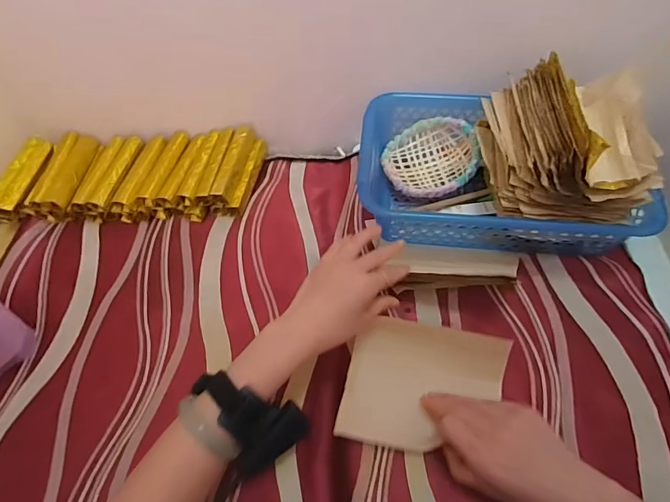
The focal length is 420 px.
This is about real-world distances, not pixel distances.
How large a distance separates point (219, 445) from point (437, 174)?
1.434 feet

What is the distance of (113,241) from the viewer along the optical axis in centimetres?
57.7

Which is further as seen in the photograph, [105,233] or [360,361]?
[105,233]

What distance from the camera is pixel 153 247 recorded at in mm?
566

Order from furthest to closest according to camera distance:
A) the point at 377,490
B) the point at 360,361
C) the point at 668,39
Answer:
1. the point at 668,39
2. the point at 360,361
3. the point at 377,490

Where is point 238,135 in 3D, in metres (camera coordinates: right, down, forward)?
(-0.141, -0.169, 0.619)

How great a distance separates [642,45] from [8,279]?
0.893 meters

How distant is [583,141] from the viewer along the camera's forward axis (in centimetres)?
42.8

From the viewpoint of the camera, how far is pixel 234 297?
511 mm

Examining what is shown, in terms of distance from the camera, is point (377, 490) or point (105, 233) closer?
point (377, 490)

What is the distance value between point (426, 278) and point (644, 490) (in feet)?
0.853

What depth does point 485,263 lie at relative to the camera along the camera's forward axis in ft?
1.638

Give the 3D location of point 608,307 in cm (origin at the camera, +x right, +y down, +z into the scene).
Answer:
(30.6, 6.3, 47.5)

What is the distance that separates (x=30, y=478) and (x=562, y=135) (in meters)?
0.626

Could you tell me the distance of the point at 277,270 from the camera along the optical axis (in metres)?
0.530

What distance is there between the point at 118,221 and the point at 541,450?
1.878 ft

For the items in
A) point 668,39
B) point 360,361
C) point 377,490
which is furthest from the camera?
point 668,39

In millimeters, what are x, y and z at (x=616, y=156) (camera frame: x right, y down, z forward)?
(307, -103, 463)

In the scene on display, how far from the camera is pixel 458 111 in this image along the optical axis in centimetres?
59.7

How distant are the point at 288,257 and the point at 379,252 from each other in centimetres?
15.3

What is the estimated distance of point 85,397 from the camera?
0.446 metres

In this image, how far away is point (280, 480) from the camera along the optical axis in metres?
0.386

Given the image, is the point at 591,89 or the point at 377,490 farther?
the point at 591,89
